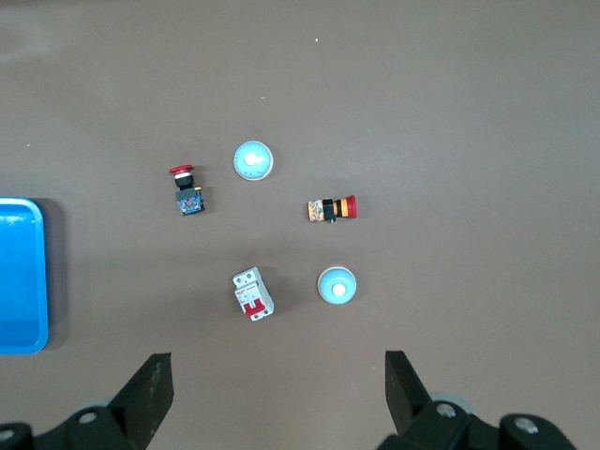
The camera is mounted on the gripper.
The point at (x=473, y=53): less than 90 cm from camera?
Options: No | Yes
Yes
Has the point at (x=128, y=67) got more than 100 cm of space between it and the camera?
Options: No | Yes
No
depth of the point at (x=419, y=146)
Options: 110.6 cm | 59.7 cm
59.7 cm
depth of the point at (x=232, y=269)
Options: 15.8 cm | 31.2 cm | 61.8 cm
61.8 cm
